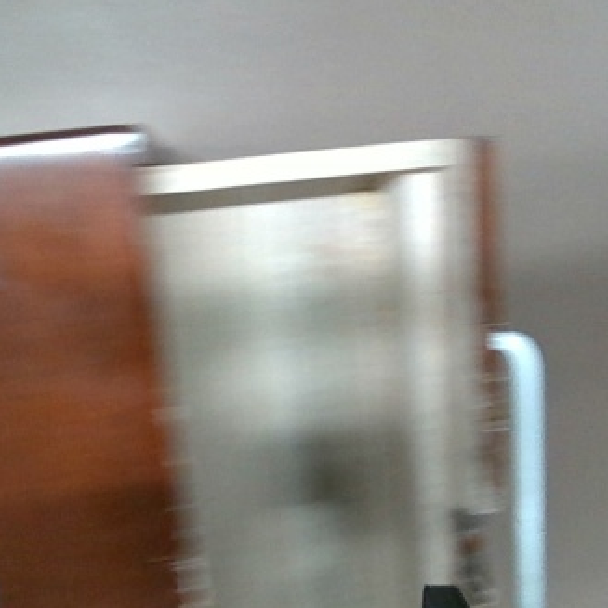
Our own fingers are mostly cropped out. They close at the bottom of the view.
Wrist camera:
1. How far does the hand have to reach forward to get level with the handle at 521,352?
15.2 cm
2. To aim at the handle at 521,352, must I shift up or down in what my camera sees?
Up
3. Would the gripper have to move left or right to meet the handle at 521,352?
Right
